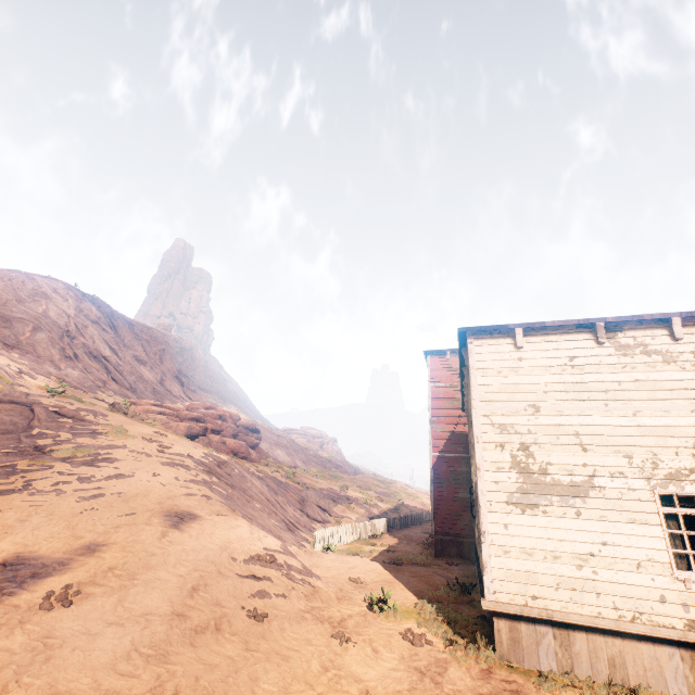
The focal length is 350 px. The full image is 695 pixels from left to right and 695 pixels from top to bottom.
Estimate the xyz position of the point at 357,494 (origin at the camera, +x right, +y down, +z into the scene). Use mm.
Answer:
(1159, 16527, 39031)

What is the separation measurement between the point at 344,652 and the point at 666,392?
865cm

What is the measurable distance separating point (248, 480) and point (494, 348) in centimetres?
1669

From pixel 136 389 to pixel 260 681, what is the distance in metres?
38.9

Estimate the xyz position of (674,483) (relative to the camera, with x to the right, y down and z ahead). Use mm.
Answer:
(6573, 2736, 6977)

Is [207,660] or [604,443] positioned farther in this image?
[604,443]

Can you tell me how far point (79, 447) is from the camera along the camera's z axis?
1488cm

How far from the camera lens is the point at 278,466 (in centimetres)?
3419

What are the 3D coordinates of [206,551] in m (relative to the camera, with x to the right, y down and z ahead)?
(-3.79, 5.49, 9.38)

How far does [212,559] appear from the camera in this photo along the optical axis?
8992 mm

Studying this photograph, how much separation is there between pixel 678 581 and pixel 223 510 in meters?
12.6

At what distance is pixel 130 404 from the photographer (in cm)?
2733

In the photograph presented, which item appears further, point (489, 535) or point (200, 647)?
point (489, 535)

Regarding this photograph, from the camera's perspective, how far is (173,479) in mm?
14094

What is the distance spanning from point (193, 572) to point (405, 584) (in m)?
7.46

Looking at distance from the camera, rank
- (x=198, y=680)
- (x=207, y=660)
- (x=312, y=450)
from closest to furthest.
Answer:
(x=198, y=680) → (x=207, y=660) → (x=312, y=450)

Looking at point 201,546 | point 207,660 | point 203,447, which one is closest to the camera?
point 207,660

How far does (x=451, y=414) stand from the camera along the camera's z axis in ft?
65.1

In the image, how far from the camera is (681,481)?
22.9 ft

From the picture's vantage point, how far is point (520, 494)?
7.70m

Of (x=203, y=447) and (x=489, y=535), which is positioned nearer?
(x=489, y=535)

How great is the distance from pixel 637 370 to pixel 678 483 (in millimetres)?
2388

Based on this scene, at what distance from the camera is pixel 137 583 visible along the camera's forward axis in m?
7.32
